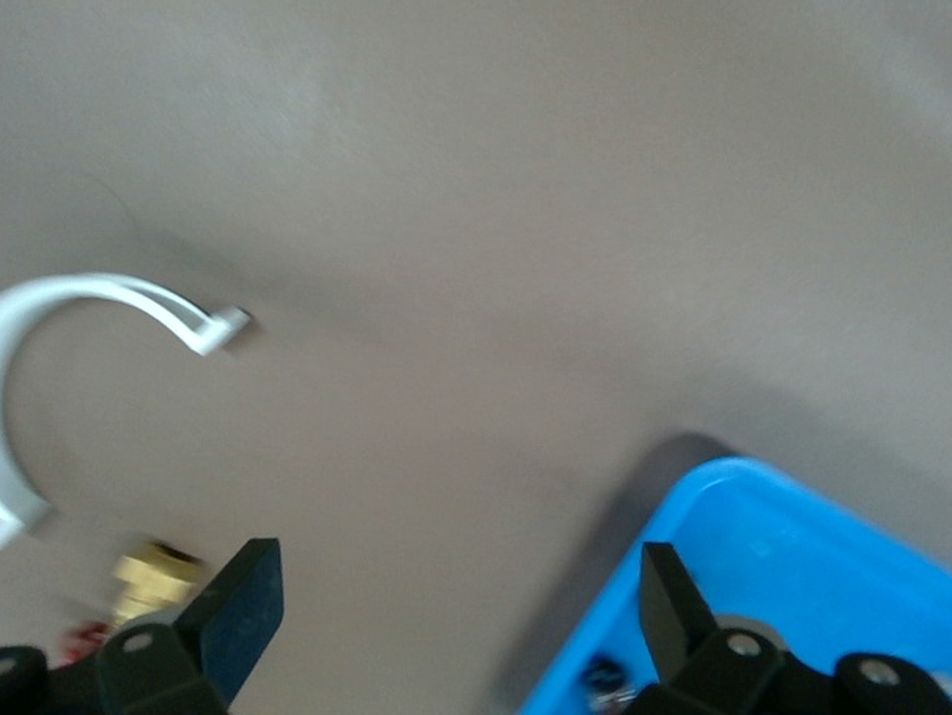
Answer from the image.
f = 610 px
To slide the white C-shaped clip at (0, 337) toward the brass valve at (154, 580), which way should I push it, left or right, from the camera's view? right
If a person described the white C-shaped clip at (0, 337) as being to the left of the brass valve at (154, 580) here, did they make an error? no
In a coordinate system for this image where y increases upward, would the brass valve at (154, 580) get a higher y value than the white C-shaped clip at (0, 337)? no
